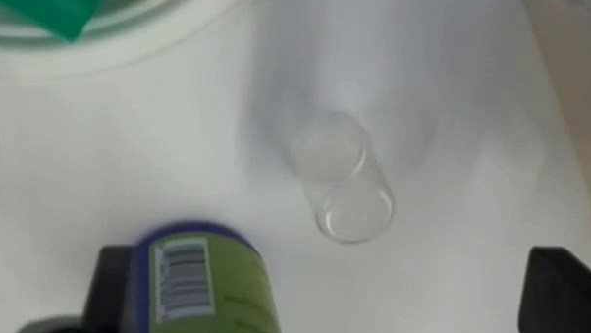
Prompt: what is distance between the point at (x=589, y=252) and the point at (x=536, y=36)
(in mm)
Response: about 89 mm

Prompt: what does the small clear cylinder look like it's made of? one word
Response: Plastic

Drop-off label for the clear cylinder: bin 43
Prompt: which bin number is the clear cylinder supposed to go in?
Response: It should go in bin 43.

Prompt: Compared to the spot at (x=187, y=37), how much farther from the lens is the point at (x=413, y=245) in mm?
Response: about 64 mm

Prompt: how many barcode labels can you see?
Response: There is one barcode label.

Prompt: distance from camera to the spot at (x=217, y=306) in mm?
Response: about 192 mm

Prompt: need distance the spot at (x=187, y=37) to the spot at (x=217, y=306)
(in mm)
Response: about 71 mm

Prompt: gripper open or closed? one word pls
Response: Open

